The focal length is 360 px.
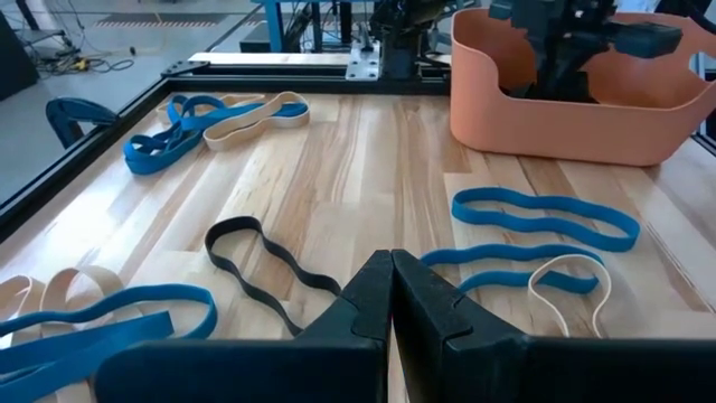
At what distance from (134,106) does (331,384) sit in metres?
0.58

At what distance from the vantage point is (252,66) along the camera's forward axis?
613 mm

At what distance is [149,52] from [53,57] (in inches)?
33.02

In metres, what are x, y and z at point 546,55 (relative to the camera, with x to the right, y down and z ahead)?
(0.200, -0.160, 0.385)

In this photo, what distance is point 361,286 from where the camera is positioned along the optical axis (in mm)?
79

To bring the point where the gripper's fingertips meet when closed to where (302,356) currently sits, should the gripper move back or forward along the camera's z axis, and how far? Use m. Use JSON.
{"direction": "back", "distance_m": 0.075}

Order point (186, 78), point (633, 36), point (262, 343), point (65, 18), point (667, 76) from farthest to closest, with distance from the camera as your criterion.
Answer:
point (65, 18) → point (186, 78) → point (667, 76) → point (633, 36) → point (262, 343)

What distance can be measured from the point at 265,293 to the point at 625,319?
26.0cm

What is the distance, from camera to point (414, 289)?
0.255ft

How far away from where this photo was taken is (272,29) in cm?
156.5

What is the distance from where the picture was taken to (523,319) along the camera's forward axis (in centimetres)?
25.8

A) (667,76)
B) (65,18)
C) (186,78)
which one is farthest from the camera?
(65,18)

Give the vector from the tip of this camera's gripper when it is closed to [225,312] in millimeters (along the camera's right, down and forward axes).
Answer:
(-110, 61, 157)

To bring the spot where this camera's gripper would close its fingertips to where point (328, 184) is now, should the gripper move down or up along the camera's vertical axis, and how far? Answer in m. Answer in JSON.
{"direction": "up", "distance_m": 0.041}

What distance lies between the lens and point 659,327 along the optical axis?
0.25 meters

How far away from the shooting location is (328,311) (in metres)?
0.07

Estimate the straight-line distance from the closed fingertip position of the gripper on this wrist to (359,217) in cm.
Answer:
23.5

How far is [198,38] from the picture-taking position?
3.78 metres

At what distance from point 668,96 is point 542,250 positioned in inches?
12.09

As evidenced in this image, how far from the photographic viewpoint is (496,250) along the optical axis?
0.30m

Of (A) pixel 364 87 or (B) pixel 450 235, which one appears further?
(A) pixel 364 87

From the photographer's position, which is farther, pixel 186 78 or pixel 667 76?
pixel 186 78

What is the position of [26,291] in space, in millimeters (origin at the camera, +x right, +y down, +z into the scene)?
(-254, 66, 273)

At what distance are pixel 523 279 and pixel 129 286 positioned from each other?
0.31 metres

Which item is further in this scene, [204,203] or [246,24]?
[246,24]

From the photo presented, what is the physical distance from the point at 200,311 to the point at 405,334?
0.23 metres

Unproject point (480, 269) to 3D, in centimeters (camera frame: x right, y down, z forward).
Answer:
(9.7, 5.2, 29.3)
